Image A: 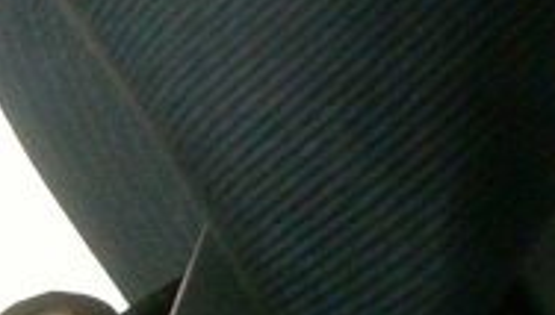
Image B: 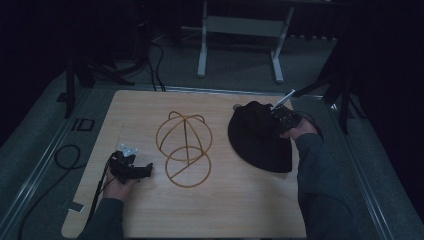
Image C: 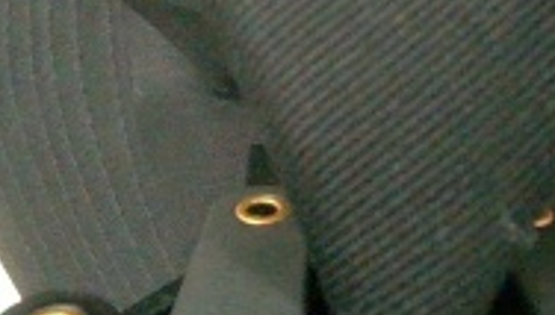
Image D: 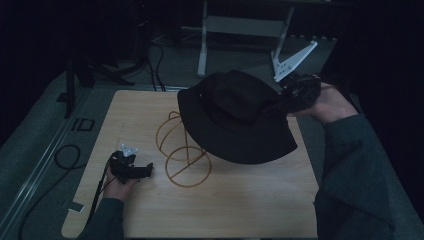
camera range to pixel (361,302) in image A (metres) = 0.068
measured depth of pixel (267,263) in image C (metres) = 0.074
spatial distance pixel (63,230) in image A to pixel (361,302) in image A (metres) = 0.167
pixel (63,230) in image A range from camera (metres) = 0.215
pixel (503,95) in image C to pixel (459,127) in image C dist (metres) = 0.005
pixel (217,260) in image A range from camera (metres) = 0.076
